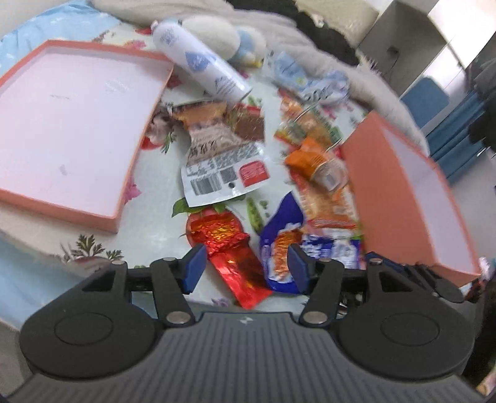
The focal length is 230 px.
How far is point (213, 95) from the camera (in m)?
0.365
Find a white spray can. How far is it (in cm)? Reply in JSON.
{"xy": [179, 45], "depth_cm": 32.1}
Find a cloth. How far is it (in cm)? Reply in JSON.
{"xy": [369, 88], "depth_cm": 71.1}
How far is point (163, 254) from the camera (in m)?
0.216
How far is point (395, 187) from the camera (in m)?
0.313
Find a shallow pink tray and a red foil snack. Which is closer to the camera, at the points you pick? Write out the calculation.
Shallow pink tray: pixel (78, 104), depth ~ 26.1 cm
Red foil snack: pixel (221, 232), depth ~ 23.7 cm
Comparison: 23.7 < 26.1
Closer: red foil snack
